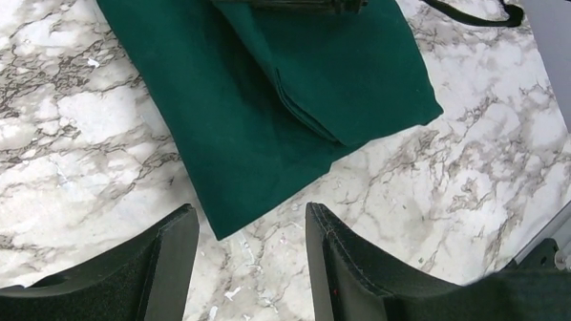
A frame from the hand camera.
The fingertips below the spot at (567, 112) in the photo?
yes

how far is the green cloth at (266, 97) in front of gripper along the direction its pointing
14.9cm

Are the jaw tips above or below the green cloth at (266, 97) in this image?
below

